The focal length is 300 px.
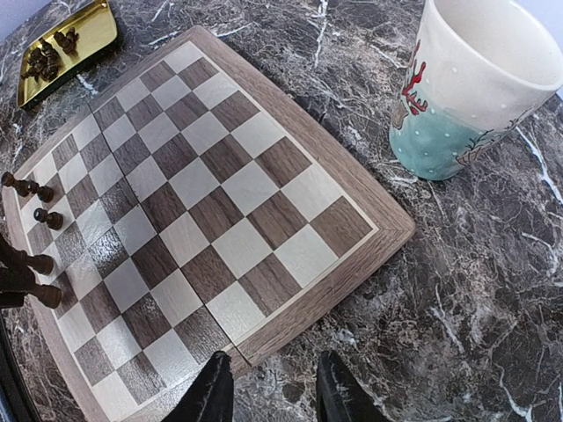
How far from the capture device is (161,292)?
0.193 meters

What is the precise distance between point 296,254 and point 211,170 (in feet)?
0.286

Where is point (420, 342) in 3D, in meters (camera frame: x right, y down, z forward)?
(0.110, 0.097, 0.192)

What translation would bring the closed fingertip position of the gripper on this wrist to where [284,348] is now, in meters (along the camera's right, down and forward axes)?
(0.007, 0.045, 0.107)

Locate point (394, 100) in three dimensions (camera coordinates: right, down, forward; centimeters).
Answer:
(11.5, -10.6, 25.8)

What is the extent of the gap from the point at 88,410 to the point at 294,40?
39.8 centimetres

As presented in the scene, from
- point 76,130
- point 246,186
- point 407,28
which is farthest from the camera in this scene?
point 407,28

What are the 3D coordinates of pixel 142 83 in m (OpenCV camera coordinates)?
(-0.126, -0.123, 0.253)

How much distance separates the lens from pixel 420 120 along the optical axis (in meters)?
0.175

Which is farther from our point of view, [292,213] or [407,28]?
[407,28]

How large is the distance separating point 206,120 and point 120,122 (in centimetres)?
8.7

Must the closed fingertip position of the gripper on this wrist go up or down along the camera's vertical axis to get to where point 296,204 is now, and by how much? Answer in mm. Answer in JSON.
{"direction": "up", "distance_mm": 57}

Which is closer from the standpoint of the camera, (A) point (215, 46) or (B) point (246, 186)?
(B) point (246, 186)

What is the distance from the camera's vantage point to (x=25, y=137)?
289 millimetres

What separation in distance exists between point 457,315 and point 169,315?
21.4cm

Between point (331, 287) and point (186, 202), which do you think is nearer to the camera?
point (331, 287)

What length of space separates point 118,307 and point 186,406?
161 millimetres

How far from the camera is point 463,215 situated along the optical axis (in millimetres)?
219

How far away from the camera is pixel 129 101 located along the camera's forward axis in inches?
9.77

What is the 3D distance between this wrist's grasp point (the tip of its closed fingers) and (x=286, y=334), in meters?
0.088

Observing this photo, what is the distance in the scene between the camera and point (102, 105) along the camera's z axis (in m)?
0.253

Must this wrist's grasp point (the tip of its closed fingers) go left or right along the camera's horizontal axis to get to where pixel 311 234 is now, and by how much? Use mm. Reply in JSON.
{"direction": "right", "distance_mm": 24}

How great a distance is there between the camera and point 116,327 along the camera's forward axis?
188 millimetres

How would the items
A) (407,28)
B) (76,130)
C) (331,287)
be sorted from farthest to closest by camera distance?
(407,28)
(76,130)
(331,287)

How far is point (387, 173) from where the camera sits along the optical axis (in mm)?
236

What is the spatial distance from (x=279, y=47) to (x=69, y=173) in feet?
0.806

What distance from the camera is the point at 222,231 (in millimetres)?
202
